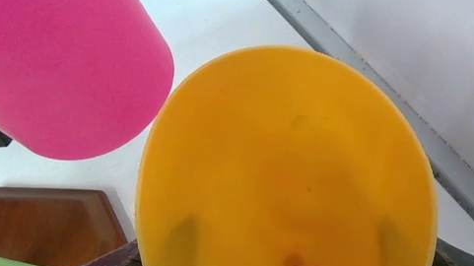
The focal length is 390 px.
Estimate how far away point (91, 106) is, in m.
0.149
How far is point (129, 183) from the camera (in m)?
0.290
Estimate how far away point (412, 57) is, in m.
0.288
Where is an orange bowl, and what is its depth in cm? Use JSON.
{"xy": [287, 205], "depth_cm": 13.1}
